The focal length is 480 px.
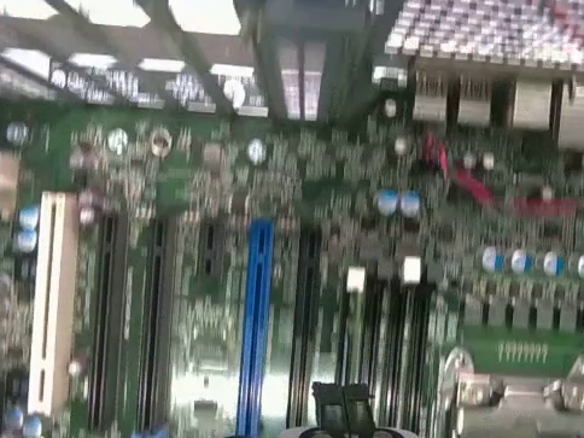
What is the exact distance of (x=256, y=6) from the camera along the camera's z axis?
0.314 feet

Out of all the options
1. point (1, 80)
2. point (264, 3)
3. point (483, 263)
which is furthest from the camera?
point (483, 263)

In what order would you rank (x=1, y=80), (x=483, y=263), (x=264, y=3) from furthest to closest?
(x=483, y=263) > (x=1, y=80) > (x=264, y=3)

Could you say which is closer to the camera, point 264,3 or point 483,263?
point 264,3

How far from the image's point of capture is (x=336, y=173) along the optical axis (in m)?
0.20

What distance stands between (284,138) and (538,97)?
10.1 cm

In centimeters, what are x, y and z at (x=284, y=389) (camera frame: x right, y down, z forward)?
(-0.3, 7.3, 20.2)

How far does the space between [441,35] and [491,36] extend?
1.5 centimetres

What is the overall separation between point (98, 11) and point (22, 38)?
0.04m

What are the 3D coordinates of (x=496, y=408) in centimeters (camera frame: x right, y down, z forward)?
(8.6, 8.0, 19.4)

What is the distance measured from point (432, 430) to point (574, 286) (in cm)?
8.8

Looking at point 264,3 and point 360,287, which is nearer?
point 264,3

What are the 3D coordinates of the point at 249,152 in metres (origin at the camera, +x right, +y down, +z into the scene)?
(-0.018, -0.028, 0.204)

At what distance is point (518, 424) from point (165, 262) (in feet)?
0.54

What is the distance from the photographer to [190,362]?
0.20 m

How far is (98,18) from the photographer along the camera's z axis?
0.11 meters

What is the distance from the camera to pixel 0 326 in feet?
0.66

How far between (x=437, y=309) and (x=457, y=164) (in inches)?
2.48

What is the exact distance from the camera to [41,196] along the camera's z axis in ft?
0.67

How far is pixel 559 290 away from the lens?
0.20 m

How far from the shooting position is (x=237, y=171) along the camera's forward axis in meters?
0.20

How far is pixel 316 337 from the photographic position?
202 mm
